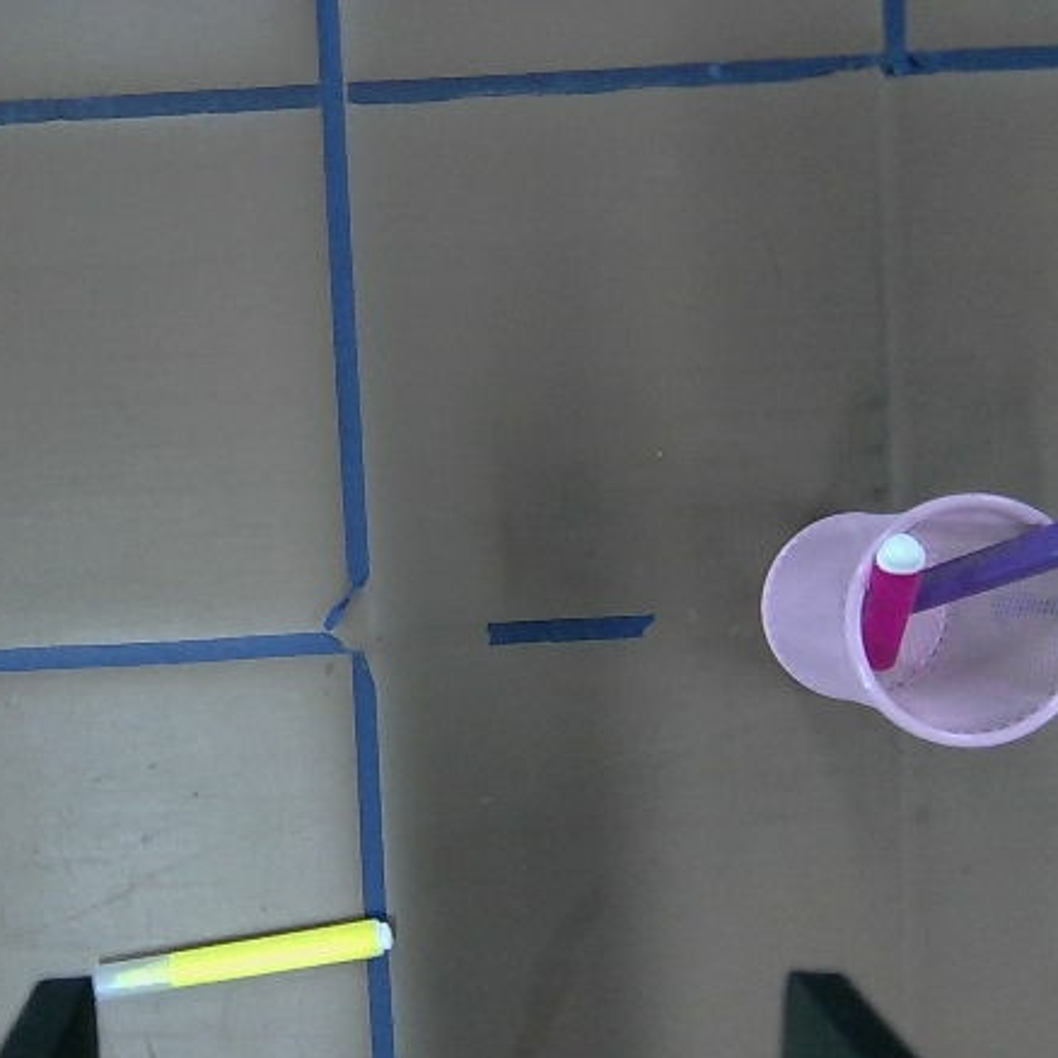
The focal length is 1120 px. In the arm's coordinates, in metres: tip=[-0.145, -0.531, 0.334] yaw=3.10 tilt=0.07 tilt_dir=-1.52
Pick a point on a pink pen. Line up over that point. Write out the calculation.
Pink pen: pixel (902, 556)
Spot straight below the gripper: (393, 688)
Error right in the picture ~ 0.174 m
Error up in the picture ~ 0.057 m
Picture right, in the arm's axes = (cos(yaw), sin(yaw)) = (cos(3.10), sin(3.10)) = (-0.999, 0.042)
Picture up, in the arm's axes = (-sin(yaw), cos(yaw)) = (-0.042, -0.999)
Move = error right * picture right + error up * picture up = 0.174 * (-0.999, 0.042) + 0.057 * (-0.042, -0.999) = (-0.176, -0.050) m
Goal = tip + move = (-0.145, -0.531) + (-0.176, -0.050) = (-0.321, -0.581) m
Distance to move = sqrt((-0.176)**2 + (-0.050)**2) = 0.183 m
Lined up already (within 0.02 m)? 0.183 >= 0.02, so no
